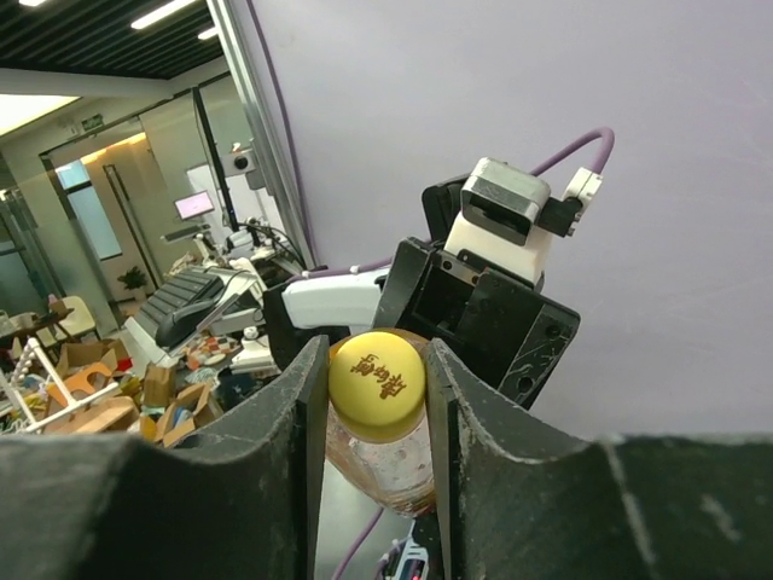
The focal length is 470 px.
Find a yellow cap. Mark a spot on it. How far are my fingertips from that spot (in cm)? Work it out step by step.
Where the fingertips would meet: pixel (377, 347), depth ≈ 14.9 cm
Yellow cap: pixel (377, 381), depth ≈ 13.5 cm
Ahead = object depth - fingertip depth = 13.5 - 14.9 = -1.4 cm
Right of the fingertips ≈ 0.0 cm
Down from the fingertips ≈ 0.8 cm
Straight-line distance = √(ahead² + right² + down²) = √((-1.4)² + 0.0² + 0.8²) = 1.6 cm
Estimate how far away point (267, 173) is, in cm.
80.9
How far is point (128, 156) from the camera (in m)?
4.925
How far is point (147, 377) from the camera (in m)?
2.996
